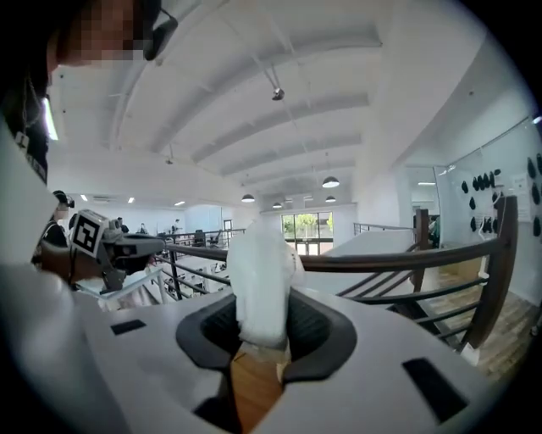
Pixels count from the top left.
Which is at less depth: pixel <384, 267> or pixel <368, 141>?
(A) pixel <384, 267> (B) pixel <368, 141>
A
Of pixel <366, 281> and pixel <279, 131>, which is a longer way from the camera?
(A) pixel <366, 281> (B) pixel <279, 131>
B
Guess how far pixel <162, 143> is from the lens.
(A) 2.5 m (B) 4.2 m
A
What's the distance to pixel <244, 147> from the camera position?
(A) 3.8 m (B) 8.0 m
A
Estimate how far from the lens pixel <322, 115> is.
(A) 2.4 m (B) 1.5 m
A
